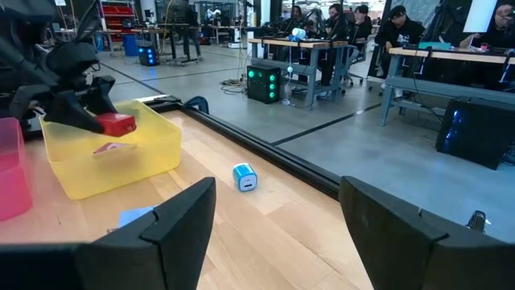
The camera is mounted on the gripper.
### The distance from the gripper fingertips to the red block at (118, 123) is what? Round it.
40 cm

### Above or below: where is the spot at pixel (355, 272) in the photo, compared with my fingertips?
below

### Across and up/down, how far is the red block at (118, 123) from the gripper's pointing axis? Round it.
24 cm to the left, then 6 cm down

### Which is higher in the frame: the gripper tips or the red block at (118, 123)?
the red block at (118, 123)

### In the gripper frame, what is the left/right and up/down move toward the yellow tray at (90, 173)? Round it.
25 cm to the left, then 12 cm down

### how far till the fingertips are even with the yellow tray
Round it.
24 cm

